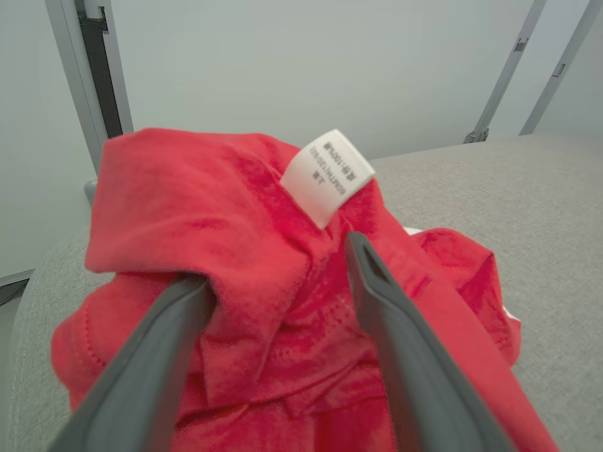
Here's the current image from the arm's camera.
The spot at pixel [149, 31] and the spot at pixel [81, 192] differ in depth, and the closer of them is the spot at pixel [149, 31].
From where the picture was taken, the spot at pixel [588, 353] is about 20.5 centimeters away.
Seen from the camera, the spot at pixel [461, 132] lies further off than the spot at pixel [124, 280] by about 90.5 centimeters.
